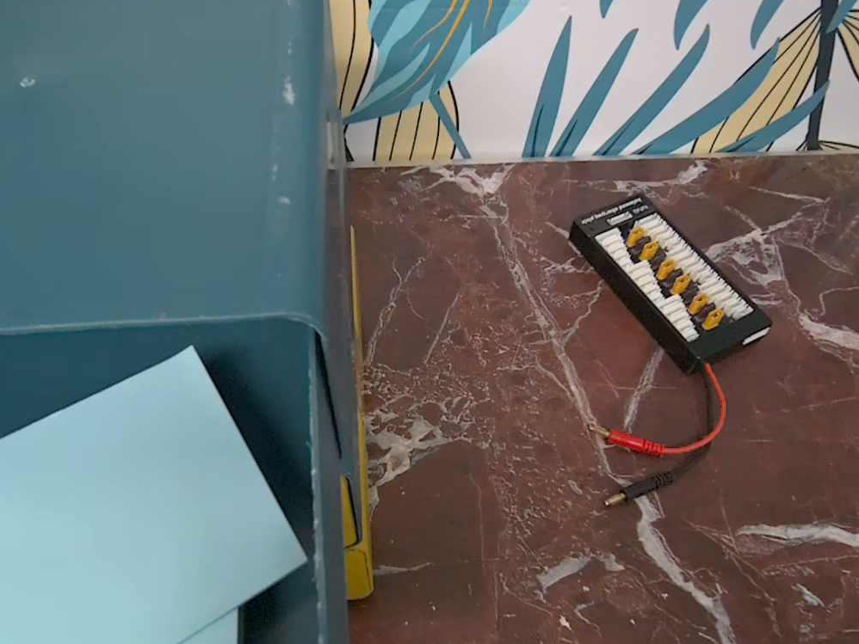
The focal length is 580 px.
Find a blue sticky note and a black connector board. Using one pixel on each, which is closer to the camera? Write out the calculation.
Blue sticky note: at (119, 527), depth ~ 17.0 cm
Black connector board: at (693, 309), depth ~ 40.7 cm
Comparison: 17.0 < 40.7
Closer to the camera: blue sticky note
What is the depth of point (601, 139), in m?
0.540
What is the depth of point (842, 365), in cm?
40.1
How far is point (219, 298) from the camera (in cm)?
13.6
